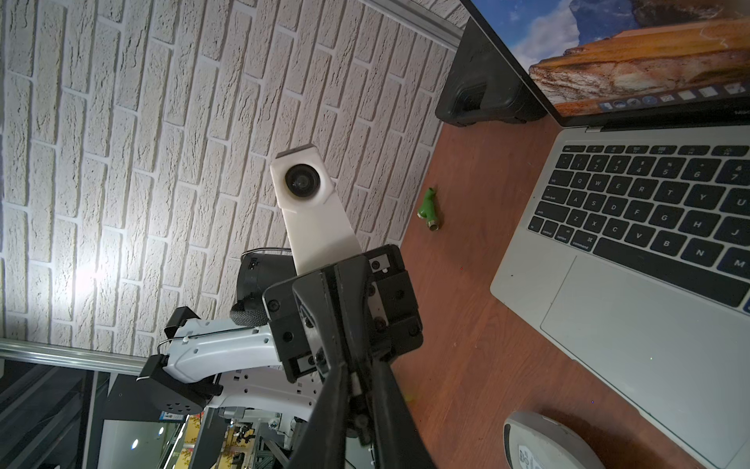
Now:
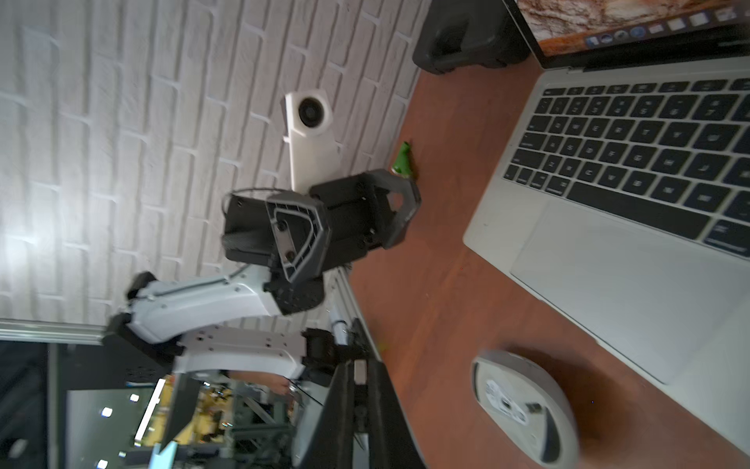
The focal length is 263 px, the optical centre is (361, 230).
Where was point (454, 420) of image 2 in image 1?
out of view
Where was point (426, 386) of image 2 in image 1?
[455, 445]
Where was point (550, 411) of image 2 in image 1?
out of view
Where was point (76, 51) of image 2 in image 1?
[151, 120]
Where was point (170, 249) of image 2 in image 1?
[209, 287]
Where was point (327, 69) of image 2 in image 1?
[357, 124]
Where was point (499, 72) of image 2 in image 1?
[518, 127]
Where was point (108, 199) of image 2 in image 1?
[162, 241]
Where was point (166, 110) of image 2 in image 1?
[216, 164]
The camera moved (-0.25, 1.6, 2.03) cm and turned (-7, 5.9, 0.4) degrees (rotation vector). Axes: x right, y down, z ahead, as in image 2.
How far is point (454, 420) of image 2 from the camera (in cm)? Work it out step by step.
In image 1: out of view, so can't triangulate
Estimated depth ≈ 33.5 cm
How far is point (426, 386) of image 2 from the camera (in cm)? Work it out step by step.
In image 1: (455, 445)
Lens distortion: small, but non-square pixels can throw off triangulation
Estimated depth ≈ 39.0 cm
